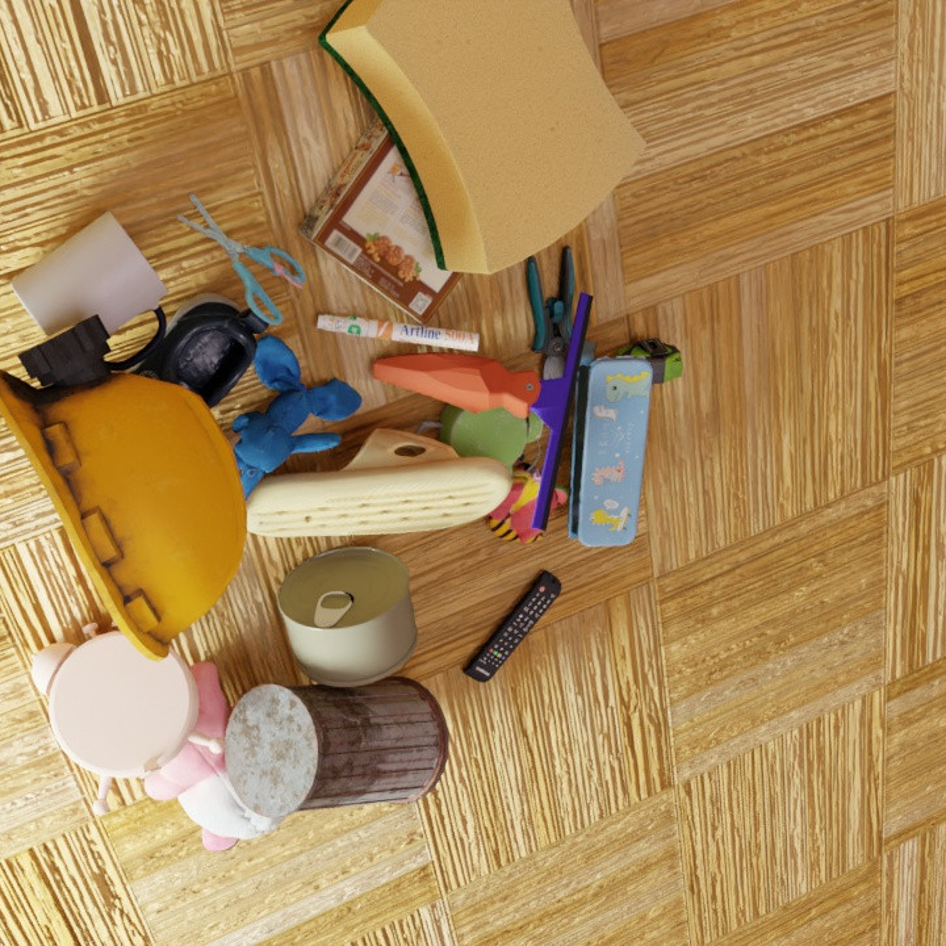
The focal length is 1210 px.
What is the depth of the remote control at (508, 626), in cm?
132.4
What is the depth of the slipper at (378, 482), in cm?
114.1
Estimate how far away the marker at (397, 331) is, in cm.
108.8
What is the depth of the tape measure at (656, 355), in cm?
121.2
